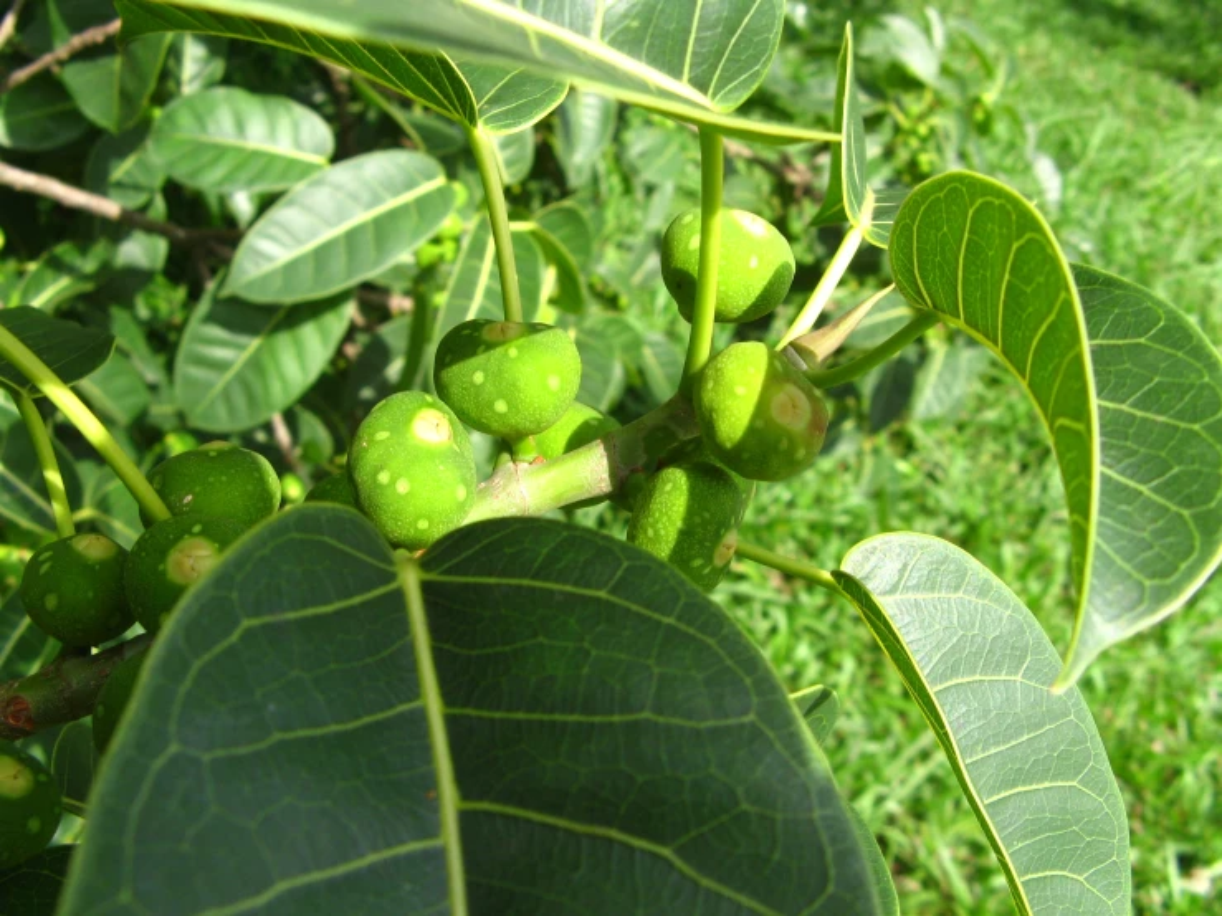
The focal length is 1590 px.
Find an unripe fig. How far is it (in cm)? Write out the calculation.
Pixel: (412, 470)
Edges: (402, 392), (422, 546)
Size in pixels = √((422 - 402)² + (546 - 392)²) = 155 px
Real size ≈ 1.9 cm
Distance from the camera = focal length · real size / size in pixels = 1590 · 1.9 / 155 = 19.5 cm
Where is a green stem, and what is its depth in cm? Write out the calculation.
Pixel: (706, 253)
Edges: (690, 389), (713, 131)
Size in pixels = √((713 - 690)² + (389 - 131)²) = 259 px
Real size ≈ 3.2 cm
Distance from the camera = focal length · real size / size in pixels = 1590 · 3.2 / 259 = 19.6 cm
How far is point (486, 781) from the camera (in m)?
0.161
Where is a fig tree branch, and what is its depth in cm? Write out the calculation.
Pixel: (584, 467)
Edges: (467, 516), (695, 419)
Size in pixels = √((695 - 467)² + (516 - 419)²) = 248 px
Real size ≈ 3.2 cm
Distance from the camera = focal length · real size / size in pixels = 1590 · 3.2 / 248 = 20.5 cm
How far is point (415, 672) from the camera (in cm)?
16.7
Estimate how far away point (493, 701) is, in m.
0.165
